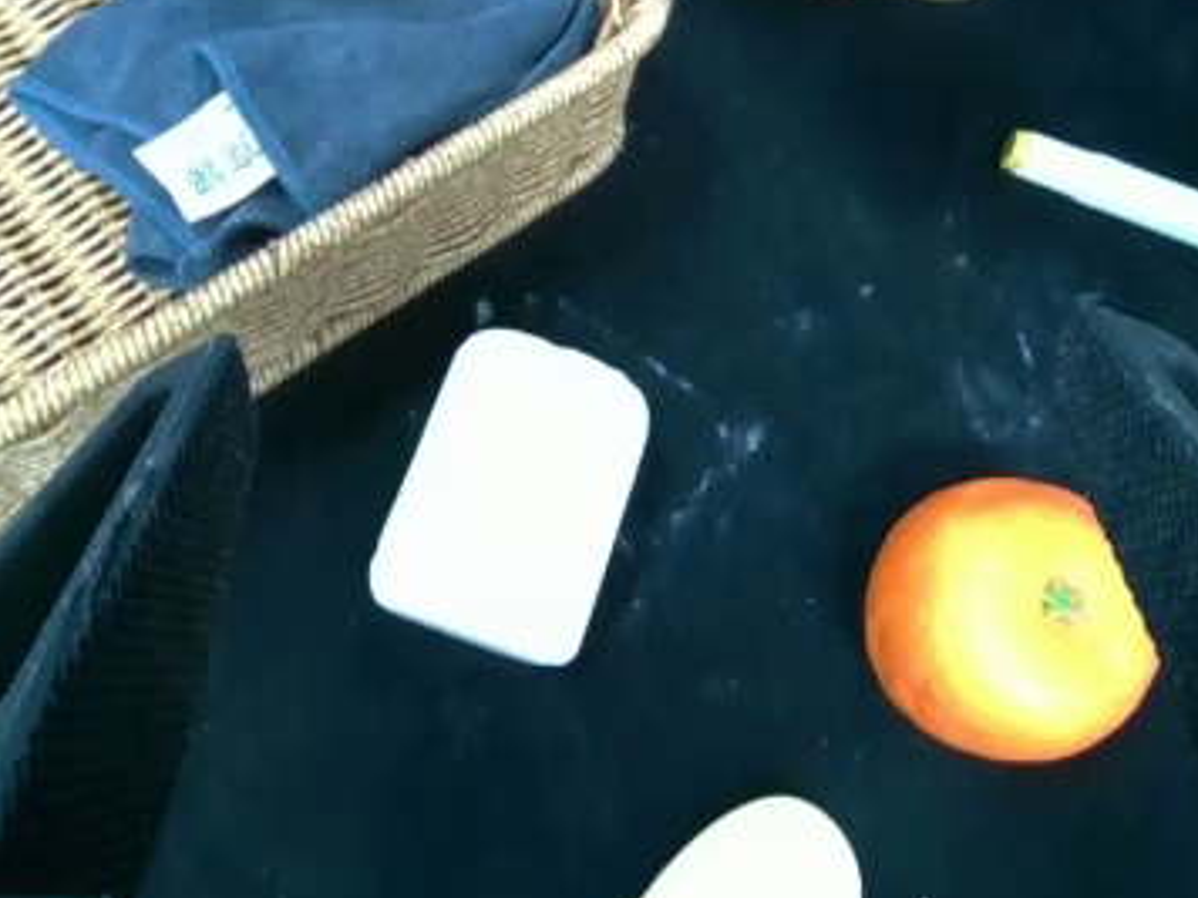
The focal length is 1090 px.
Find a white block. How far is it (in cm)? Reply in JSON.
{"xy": [509, 496], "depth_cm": 29.4}
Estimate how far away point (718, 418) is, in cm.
33.4
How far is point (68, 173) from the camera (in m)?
0.325
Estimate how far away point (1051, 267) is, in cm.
37.0
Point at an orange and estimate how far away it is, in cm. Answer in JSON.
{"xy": [1014, 620], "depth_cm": 27.0}
